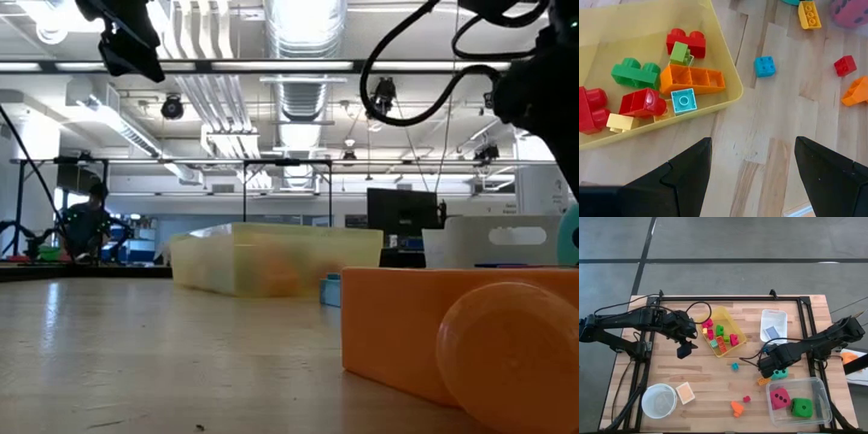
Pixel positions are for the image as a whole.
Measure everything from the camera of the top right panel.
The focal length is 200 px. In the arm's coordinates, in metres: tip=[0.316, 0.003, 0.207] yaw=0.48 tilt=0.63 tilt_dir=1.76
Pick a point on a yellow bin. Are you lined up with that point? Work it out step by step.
Yellow bin: at (634, 24)
Where the gripper would land if lowered vertically: (716, 155)
Error right in the image ≈ -0.149 m
Error up in the image ≈ 0.214 m
Image right, in the arm's axes = (cos(yaw), sin(yaw)) = (cos(0.48), sin(0.48)) = (0.887, 0.462)
Image up, in the arm's axes = (-sin(yaw), cos(yaw)) = (-0.462, 0.887)
Move = error right * image right + error up * image up = -0.149 * (0.887, 0.462) + 0.214 * (-0.462, 0.887) = (-0.231, 0.121) m
New position = tip + move = (0.316, 0.003) + (-0.231, 0.121) = (0.085, 0.124) m
Distance to move = sqrt((-0.231)^2 + 0.121^2) = 0.261 m
Lined up (within 0.02 m)? 0.261 >= 0.02, so no
